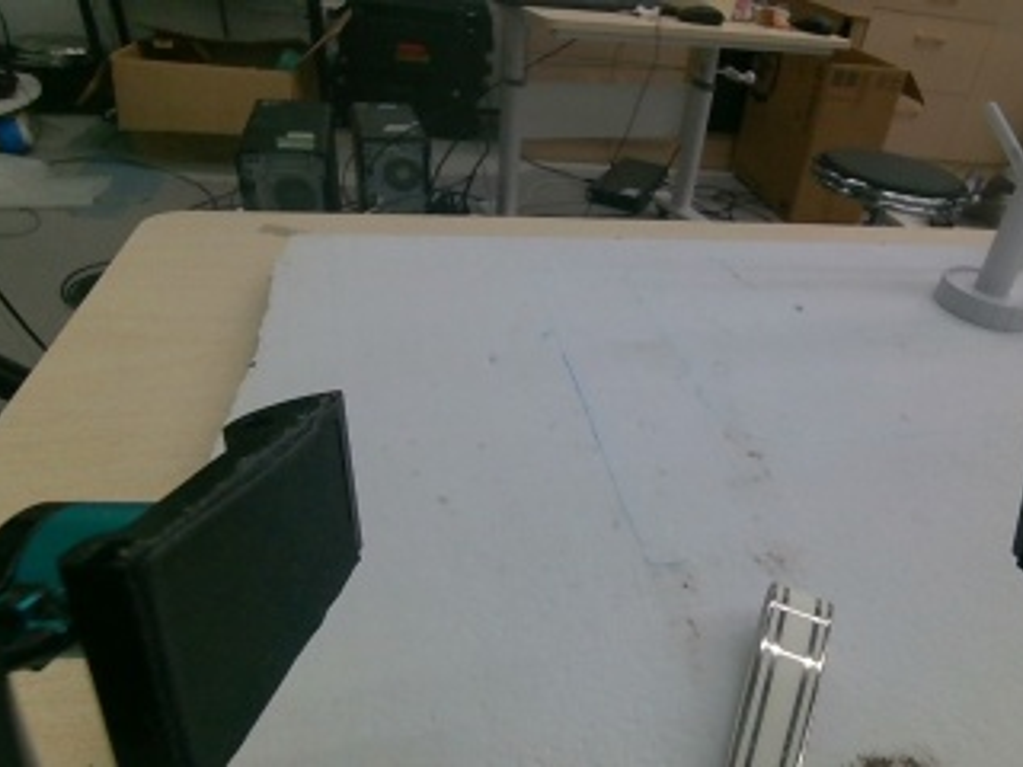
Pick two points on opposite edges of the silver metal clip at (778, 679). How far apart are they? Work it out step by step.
Real size ≈ 1.7 cm
Edge pixels: (748, 673), (817, 688)
Size in the image = √((817 − 748)² + (688 − 673)²) = 71 px
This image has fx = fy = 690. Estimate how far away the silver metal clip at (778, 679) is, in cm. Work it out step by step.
Distance = focal length × real size ÷ size in the image = 690 × 1.7 ÷ 71 = 16.5 cm
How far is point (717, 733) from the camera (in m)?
0.177
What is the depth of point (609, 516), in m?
0.237
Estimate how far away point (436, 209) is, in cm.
198.3
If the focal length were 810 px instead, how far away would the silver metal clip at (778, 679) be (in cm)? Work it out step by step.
Distance = focal length × real size ÷ size in the image = 810 × 1.7 ÷ 71 = 19.4 cm
